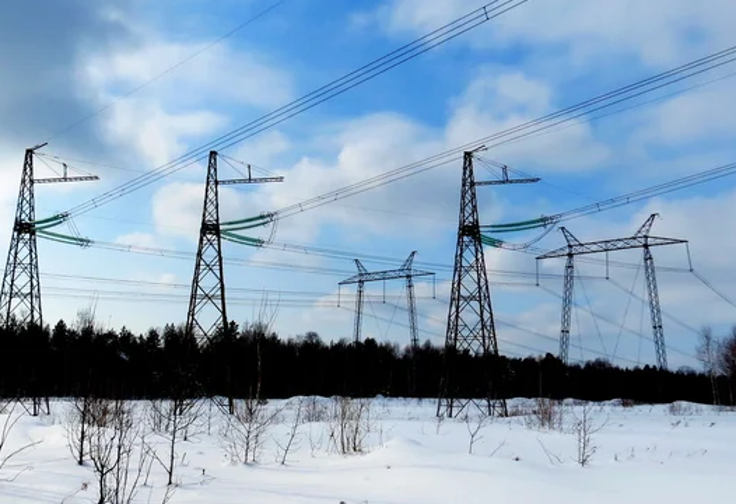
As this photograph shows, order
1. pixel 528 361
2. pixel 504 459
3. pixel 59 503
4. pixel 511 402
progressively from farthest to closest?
1. pixel 528 361
2. pixel 511 402
3. pixel 504 459
4. pixel 59 503

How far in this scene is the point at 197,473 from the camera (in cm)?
933

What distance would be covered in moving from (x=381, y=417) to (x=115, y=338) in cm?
5158

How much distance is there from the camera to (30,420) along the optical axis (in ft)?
51.5

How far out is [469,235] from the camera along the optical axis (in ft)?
79.1

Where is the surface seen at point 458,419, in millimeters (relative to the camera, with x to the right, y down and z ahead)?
(3546, 6574, 24544)

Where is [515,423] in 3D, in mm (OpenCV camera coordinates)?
(4858, 5646, 20548)

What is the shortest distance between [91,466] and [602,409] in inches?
1346

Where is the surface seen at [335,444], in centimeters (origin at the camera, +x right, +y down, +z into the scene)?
(-66, 390, 1268)

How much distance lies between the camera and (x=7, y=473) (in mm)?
8508

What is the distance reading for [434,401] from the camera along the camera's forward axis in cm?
4669

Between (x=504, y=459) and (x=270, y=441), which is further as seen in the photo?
(x=270, y=441)

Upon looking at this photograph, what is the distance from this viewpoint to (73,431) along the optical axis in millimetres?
11376

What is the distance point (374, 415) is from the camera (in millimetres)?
28166

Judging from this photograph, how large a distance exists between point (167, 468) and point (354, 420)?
491 centimetres

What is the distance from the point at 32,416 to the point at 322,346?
200ft

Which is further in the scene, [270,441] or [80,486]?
[270,441]

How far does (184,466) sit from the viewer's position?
9982 mm

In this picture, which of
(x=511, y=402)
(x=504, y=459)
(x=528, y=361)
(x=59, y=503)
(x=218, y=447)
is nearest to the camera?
(x=59, y=503)

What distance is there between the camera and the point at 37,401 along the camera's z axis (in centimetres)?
2446

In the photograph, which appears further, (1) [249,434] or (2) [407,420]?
(2) [407,420]

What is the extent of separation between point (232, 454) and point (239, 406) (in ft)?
20.9

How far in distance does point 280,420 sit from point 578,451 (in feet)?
40.4
